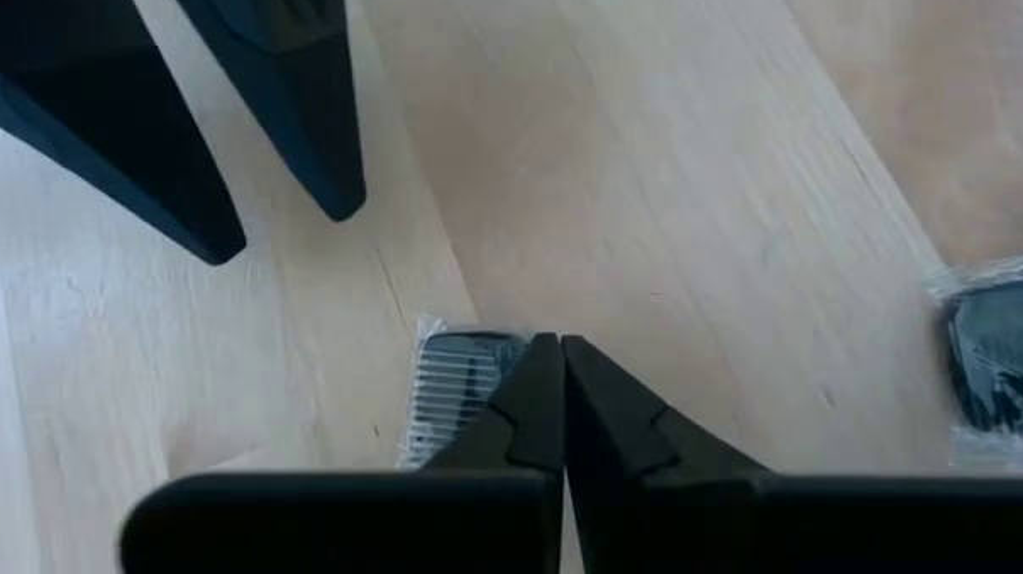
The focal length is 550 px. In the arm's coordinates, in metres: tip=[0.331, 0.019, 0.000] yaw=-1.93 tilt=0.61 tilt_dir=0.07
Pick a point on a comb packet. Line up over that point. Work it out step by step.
Comb packet: at (456, 380)
Going straight down, the gripper lands at: (576, 360)
Error right in the image ≈ -0.028 m
Error up in the image ≈ -0.004 m
Image right, in the arm's axes = (cos(yaw), sin(yaw)) = (cos(-1.93), sin(-1.93)) = (-0.352, -0.936)
Image up, in the arm's axes = (-sin(yaw), cos(yaw)) = (0.936, -0.352)
Move = error right · image right + error up · image up = -0.028 · (-0.352, -0.936) + (-0.004) · (0.936, -0.352) = (0.006, 0.028) m
Goal = tip + move = (0.331, 0.019) + (0.006, 0.028) = (0.337, 0.047) m
Distance to move = √(0.006² + 0.028²) = 0.029 m
Lined up before moving (within 0.02 m)? 0.029 ≥ 0.02, so no
